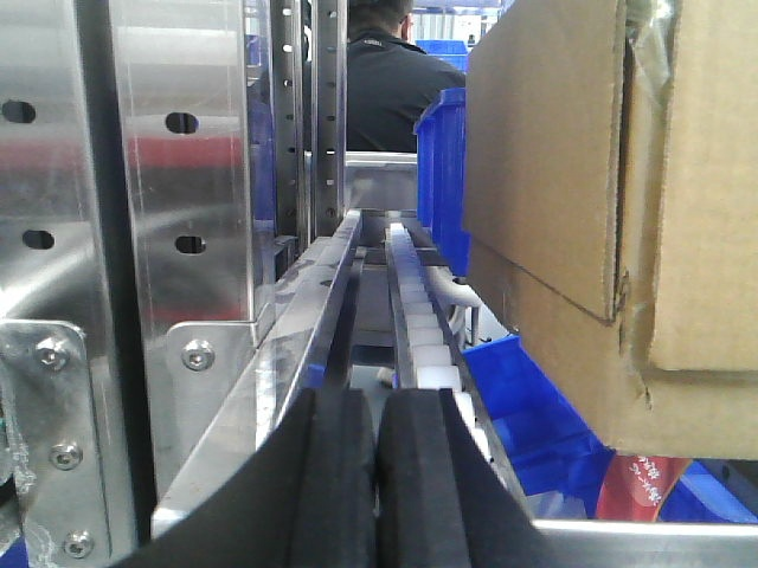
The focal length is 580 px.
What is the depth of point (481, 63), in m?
0.41
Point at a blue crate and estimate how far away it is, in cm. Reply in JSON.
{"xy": [441, 127], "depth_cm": 66.4}
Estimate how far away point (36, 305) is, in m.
0.24
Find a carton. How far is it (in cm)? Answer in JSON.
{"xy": [611, 221], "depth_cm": 21.0}
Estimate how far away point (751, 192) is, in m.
0.19
